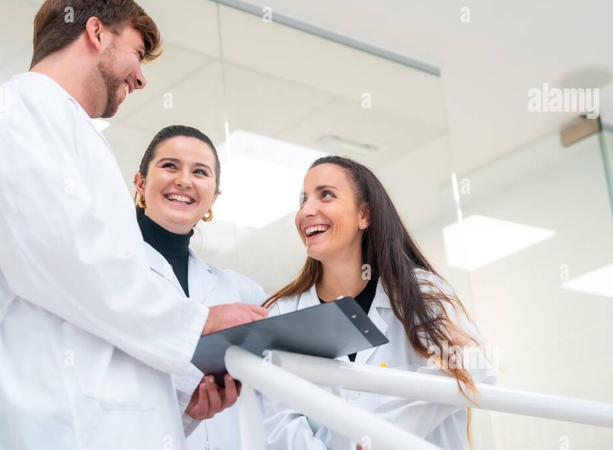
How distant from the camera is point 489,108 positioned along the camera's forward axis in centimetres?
513

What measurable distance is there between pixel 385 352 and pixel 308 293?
38 centimetres

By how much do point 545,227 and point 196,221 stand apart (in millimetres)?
3332

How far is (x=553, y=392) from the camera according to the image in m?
5.21

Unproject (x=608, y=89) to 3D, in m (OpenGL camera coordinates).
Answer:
(1.59, 0.71, -5.13)

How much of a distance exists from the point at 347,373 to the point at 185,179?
1.39 m

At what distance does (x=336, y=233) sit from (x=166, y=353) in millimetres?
1245

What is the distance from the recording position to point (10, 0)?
328 cm

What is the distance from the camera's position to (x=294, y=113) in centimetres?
402

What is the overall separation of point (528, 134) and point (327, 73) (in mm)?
1706

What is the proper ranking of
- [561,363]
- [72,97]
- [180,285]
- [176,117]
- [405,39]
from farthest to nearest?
[561,363]
[405,39]
[176,117]
[180,285]
[72,97]

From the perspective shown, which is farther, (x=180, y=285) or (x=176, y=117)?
(x=176, y=117)

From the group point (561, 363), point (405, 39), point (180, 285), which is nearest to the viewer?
point (180, 285)

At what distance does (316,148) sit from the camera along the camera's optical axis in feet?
13.3

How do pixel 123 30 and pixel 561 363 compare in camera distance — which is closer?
pixel 123 30

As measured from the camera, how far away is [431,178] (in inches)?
174

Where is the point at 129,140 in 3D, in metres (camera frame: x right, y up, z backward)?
(-0.61, 0.29, -3.32)

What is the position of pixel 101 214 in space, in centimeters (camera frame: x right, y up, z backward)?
(-33, 2, -154)

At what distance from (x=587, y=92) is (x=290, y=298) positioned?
10.2 feet

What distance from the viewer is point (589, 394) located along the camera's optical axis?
519 centimetres

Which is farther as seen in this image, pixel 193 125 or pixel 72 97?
pixel 193 125

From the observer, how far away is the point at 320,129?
4096 millimetres

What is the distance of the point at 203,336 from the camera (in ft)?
4.60
